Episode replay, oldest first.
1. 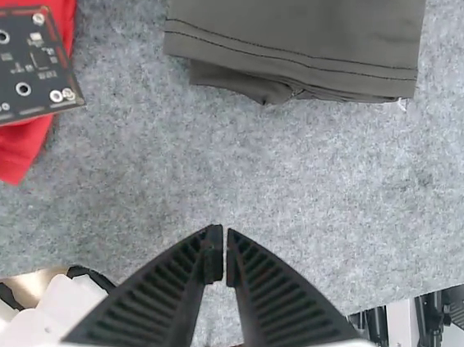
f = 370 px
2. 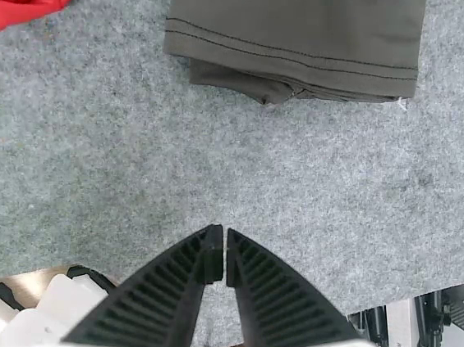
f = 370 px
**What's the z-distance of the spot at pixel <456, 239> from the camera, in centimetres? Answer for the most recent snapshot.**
30.4

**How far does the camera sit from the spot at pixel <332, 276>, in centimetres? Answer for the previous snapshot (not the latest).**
29.0

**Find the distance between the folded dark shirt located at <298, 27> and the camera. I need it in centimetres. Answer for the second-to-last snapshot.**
22.4

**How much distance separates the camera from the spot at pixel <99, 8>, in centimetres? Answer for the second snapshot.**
22.4

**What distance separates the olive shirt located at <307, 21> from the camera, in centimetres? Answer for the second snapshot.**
22.4

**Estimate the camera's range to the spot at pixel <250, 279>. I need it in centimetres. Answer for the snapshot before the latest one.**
10.5

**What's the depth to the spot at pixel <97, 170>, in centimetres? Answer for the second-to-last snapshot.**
24.2

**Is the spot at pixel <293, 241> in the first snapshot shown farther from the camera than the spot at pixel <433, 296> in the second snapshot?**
no

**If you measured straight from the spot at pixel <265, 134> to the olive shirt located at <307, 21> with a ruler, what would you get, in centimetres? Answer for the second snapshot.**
7.7

